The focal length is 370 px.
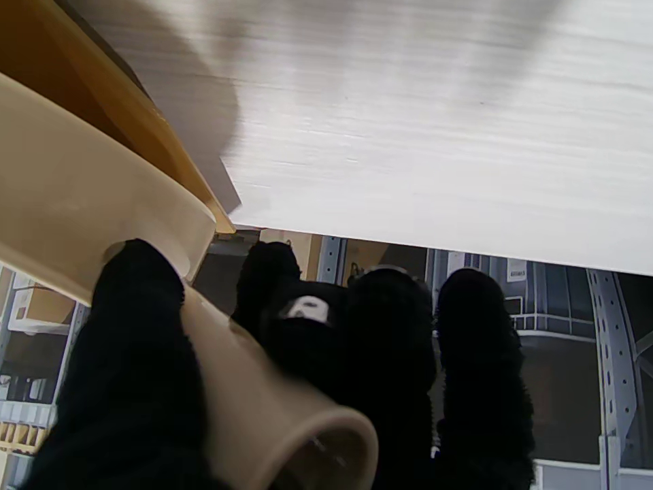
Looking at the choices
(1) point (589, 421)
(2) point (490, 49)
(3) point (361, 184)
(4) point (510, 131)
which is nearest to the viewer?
(2) point (490, 49)

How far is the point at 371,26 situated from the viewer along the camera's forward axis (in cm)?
13.2

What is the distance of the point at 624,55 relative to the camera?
0.127 metres

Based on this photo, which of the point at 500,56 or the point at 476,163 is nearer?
the point at 500,56

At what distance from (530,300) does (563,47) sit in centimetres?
36.6

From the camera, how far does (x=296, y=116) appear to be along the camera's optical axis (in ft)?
0.612

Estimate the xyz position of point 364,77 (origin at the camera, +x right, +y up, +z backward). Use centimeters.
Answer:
(1.6, 6.9, -15.5)

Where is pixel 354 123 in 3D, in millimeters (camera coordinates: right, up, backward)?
(14, 60, -186)

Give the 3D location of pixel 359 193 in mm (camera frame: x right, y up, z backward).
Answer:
(24, 37, -266)

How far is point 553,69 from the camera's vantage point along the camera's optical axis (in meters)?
0.138

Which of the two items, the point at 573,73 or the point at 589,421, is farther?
the point at 589,421

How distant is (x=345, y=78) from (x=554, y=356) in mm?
407

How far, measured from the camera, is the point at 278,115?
18.8 centimetres

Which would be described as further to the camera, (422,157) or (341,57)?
(422,157)

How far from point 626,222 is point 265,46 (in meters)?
0.260

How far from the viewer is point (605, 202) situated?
22.6 centimetres

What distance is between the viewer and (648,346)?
1.359 feet

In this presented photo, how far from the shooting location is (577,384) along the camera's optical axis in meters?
0.401

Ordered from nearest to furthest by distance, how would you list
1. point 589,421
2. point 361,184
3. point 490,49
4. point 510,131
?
1. point 490,49
2. point 510,131
3. point 361,184
4. point 589,421

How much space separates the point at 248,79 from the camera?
0.545ft

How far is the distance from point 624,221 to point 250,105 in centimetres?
25.4

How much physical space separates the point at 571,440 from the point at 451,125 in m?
0.393

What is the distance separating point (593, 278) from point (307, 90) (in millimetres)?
441
